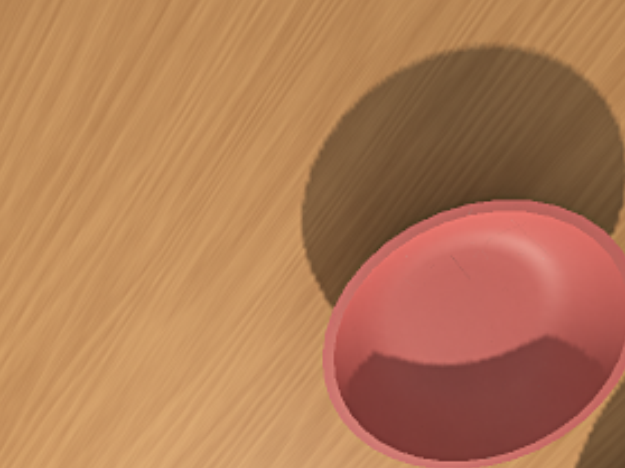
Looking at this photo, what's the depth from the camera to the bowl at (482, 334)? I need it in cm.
24.1 centimetres
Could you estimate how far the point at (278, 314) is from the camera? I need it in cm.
23.2 centimetres
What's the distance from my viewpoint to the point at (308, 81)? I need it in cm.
20.6 centimetres
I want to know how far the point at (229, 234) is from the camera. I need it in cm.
21.9 centimetres
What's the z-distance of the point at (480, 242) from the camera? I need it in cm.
22.8 centimetres
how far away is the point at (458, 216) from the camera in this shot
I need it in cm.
20.7 centimetres
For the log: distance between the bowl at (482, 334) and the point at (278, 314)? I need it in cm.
5.8 centimetres
